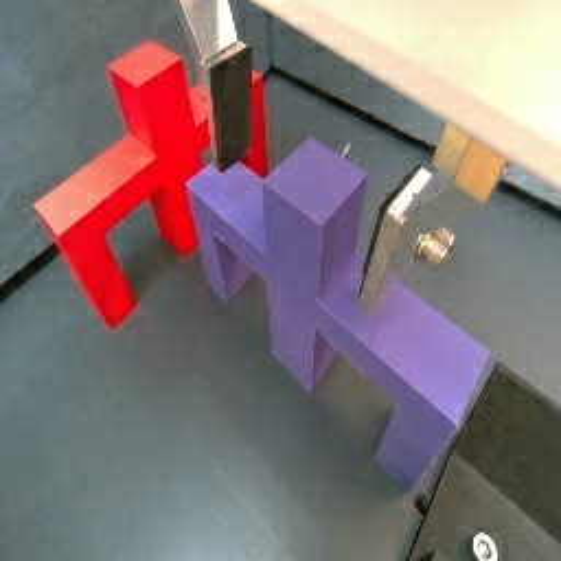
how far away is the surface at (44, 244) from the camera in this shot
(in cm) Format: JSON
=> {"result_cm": 25.2}
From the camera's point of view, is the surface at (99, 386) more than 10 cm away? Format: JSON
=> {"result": true}
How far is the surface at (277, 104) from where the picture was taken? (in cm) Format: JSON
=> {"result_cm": 34.9}
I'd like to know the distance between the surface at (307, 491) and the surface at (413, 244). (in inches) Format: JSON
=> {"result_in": 4.3}
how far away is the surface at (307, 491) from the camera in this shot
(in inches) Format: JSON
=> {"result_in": 6.8}
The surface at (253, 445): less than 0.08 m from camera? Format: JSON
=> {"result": false}
